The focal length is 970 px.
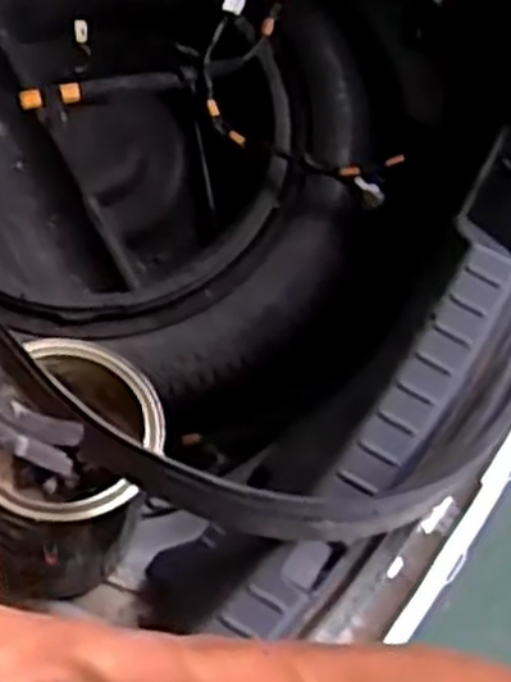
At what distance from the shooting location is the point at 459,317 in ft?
2.223

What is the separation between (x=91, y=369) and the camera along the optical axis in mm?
839

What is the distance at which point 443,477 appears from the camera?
25.74 inches

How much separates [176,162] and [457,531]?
0.468 m

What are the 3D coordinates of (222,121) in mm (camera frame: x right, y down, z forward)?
(-33, -216, 948)

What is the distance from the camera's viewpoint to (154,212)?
103.0 centimetres

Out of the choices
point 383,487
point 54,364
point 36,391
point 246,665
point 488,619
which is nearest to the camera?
point 246,665

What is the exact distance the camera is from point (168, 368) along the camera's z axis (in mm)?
897

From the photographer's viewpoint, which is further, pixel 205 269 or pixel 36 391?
pixel 205 269

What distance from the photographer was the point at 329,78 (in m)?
0.996

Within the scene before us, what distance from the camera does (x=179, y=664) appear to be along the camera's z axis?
1.242 feet

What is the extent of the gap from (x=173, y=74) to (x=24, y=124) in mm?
196

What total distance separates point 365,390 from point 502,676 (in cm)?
30.8

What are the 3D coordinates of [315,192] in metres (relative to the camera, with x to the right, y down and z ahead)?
(0.058, -0.144, 0.948)

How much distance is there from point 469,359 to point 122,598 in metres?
0.379

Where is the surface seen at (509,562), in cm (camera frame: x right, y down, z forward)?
(35.4, 31.0, 142.2)

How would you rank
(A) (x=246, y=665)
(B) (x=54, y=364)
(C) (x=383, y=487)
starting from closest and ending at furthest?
(A) (x=246, y=665) → (C) (x=383, y=487) → (B) (x=54, y=364)

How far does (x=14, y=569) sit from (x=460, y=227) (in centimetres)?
44.9

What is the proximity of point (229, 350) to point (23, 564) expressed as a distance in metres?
0.262

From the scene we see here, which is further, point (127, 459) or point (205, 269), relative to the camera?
point (205, 269)

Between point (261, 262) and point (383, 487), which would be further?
point (261, 262)

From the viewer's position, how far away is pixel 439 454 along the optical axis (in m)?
0.659

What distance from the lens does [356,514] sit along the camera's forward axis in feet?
1.997
